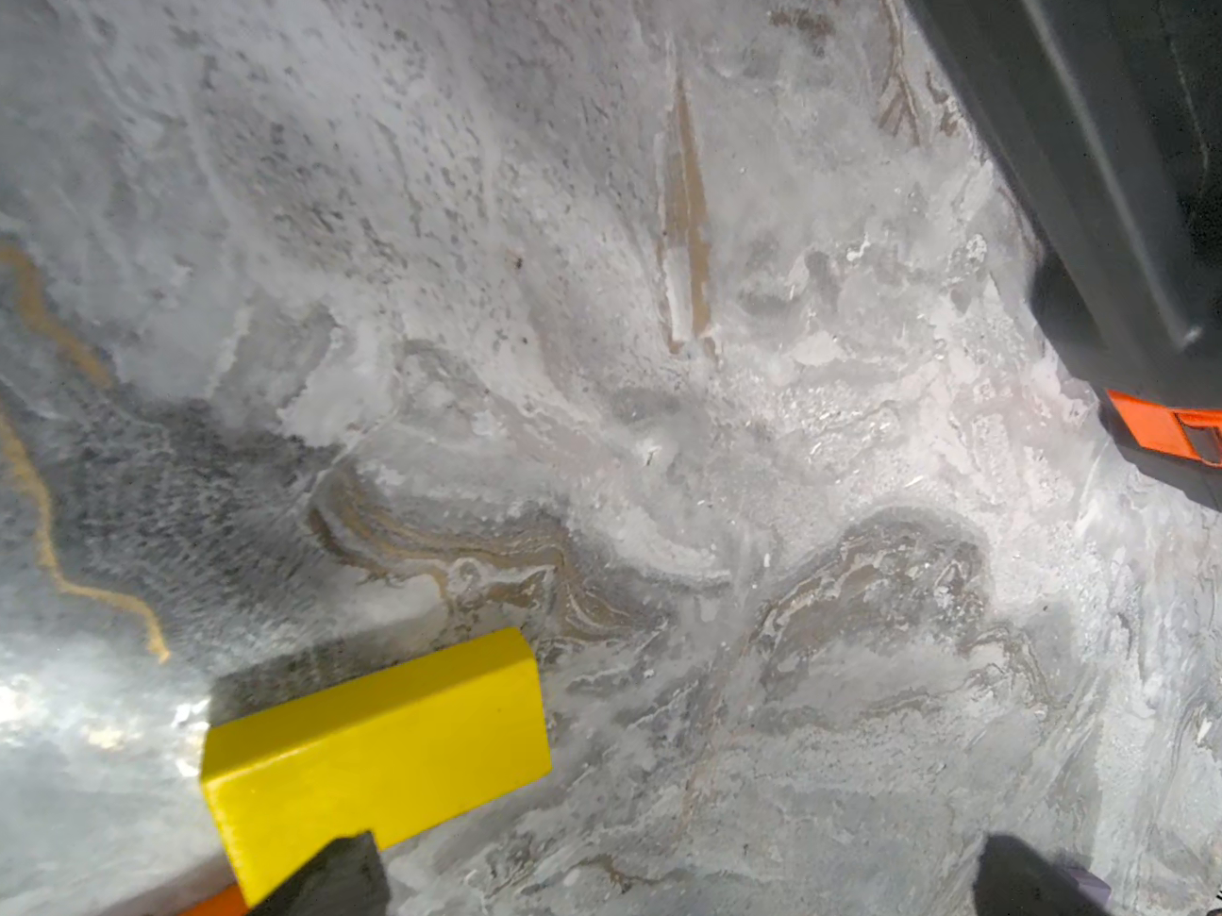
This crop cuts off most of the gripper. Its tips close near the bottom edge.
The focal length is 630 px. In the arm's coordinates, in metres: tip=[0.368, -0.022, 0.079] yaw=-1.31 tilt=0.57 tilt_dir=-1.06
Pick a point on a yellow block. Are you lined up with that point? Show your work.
Yellow block: at (374, 757)
Going straight down, the gripper lands at: (550, 694)
Gap right in the image: about -0.035 m
Gap up in the image: about -0.001 m
Image right, in the arm's axes = (cos(yaw), sin(yaw)) = (cos(-1.31), sin(-1.31)) = (0.258, -0.966)
Image up, in the arm's axes = (-sin(yaw), cos(yaw)) = (0.966, 0.258)
Move = gap right * image right + gap up * image up = -0.035 * (0.258, -0.966) + (-0.001) * (0.966, 0.258) = (-0.010, 0.034) m
Goal = tip + move = (0.368, -0.022) + (-0.010, 0.034) = (0.358, 0.012) m
Distance to move = sqrt((-0.010)^2 + 0.034^2) = 0.035 m
Lined up (within 0.02 m)? 0.035 >= 0.02, so no
